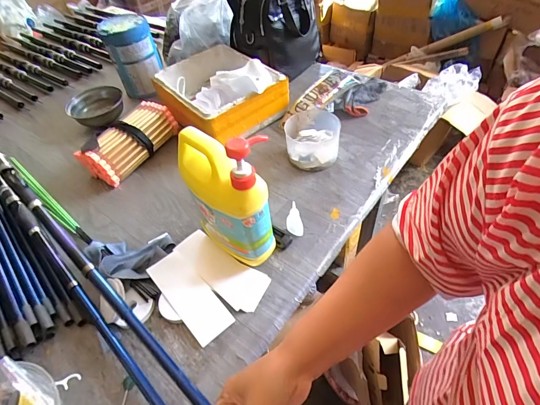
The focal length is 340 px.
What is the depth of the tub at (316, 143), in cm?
72.4
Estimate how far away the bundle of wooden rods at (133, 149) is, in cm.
77.1
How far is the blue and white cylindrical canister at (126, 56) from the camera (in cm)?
95.6
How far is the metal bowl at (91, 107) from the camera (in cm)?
91.8
